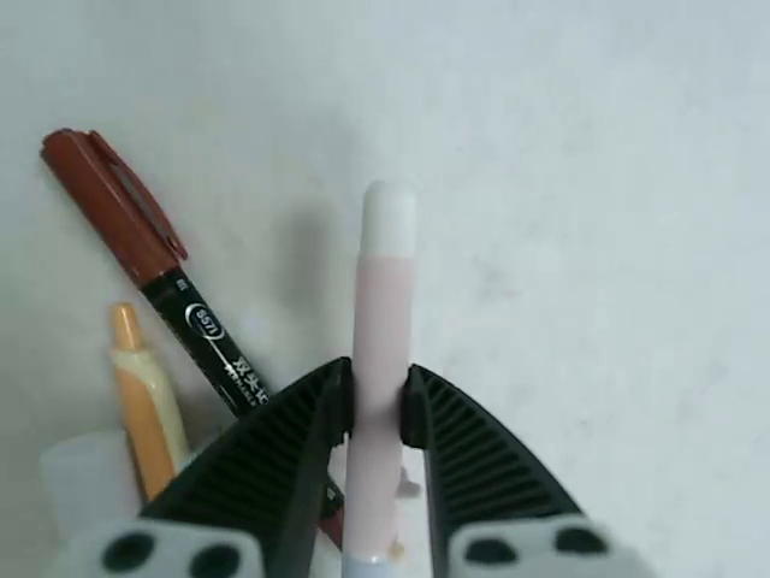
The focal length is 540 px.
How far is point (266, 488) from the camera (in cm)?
8.8
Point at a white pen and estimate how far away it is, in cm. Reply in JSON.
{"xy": [386, 276], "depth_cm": 12.2}
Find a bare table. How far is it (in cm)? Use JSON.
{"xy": [600, 181], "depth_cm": 14.5}
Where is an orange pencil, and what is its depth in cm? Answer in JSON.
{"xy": [143, 391], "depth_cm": 14.0}
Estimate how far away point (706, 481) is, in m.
0.161
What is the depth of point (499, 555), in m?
0.073
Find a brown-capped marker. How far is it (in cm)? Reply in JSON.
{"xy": [113, 206], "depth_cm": 13.2}
